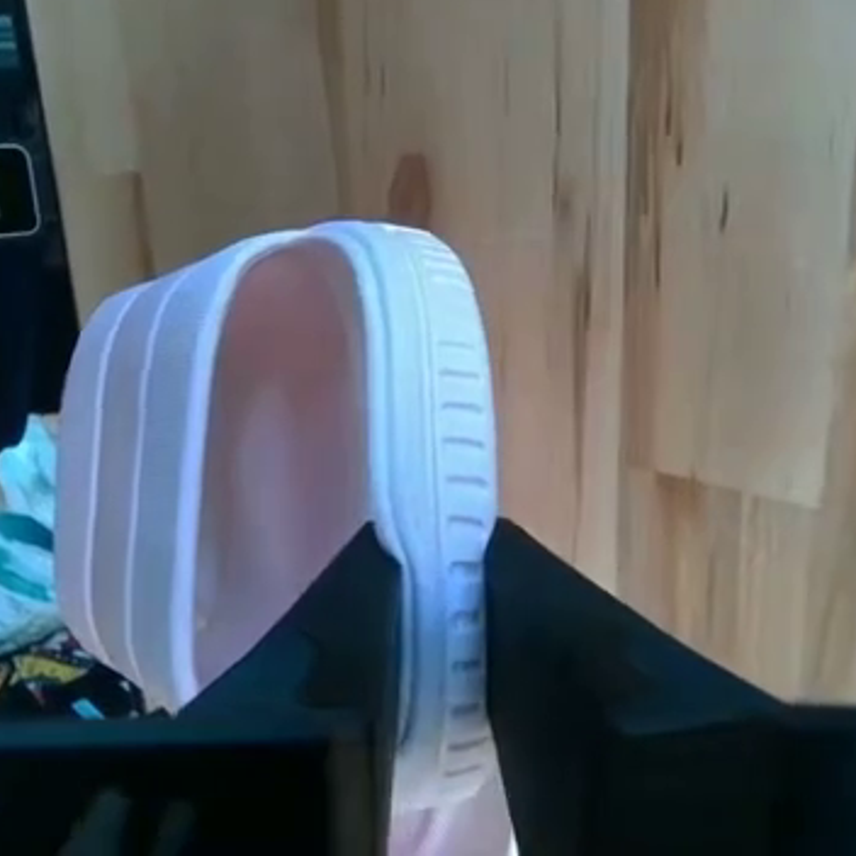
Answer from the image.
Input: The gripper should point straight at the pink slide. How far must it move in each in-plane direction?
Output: Left 3.4 cm, up 1.9 cm
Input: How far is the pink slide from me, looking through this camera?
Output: Roughly 14.1 cm
